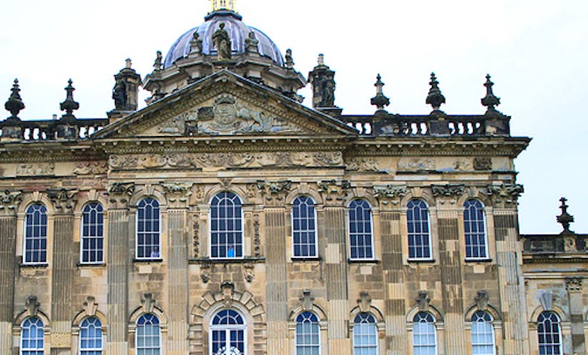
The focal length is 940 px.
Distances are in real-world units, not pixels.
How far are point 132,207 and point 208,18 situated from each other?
67.3 feet

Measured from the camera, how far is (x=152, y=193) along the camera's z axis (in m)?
34.1

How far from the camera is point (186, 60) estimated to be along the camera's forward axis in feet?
153

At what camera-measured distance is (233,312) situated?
3333 cm

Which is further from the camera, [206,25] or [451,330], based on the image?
[206,25]

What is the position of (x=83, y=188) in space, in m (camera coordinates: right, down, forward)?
(-7.84, 0.38, 34.47)

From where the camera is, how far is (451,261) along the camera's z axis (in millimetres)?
34575

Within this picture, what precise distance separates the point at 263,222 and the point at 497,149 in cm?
921

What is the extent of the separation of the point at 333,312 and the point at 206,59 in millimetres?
17188

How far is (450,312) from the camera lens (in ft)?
112

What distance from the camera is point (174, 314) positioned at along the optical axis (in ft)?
108

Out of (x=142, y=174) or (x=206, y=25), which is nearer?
(x=142, y=174)

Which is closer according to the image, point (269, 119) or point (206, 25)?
point (269, 119)

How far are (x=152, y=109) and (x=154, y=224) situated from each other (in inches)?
165

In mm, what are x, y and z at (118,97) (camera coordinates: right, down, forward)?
(-6956, -3191, 36997)

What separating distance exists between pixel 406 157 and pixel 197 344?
1042 cm

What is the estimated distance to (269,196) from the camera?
34.1 m

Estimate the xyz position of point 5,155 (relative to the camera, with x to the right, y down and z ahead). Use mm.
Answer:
(-10804, -841, 34493)

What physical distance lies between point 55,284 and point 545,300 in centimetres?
1833

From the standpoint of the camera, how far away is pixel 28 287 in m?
33.5

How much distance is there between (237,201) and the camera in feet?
112
